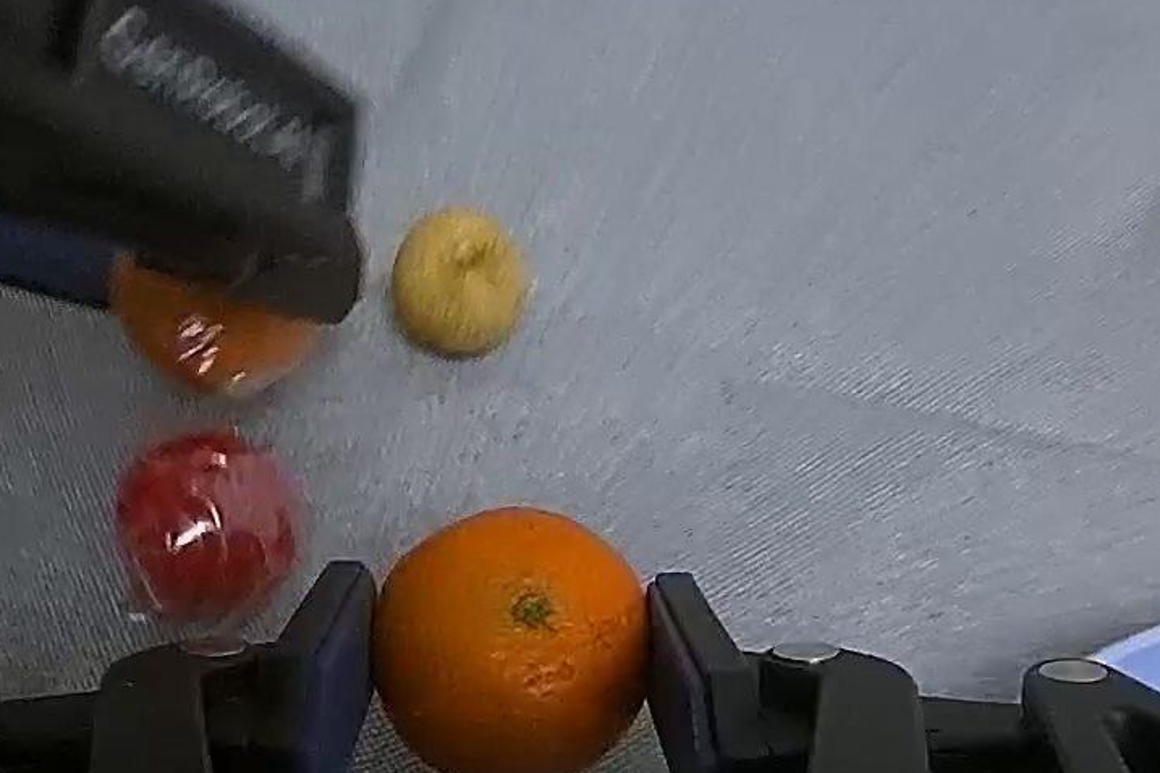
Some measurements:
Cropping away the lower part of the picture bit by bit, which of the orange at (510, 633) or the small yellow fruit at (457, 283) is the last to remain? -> the small yellow fruit
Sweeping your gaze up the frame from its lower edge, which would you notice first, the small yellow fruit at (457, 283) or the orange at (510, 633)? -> the orange
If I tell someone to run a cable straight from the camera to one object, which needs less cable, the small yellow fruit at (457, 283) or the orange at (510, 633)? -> the orange
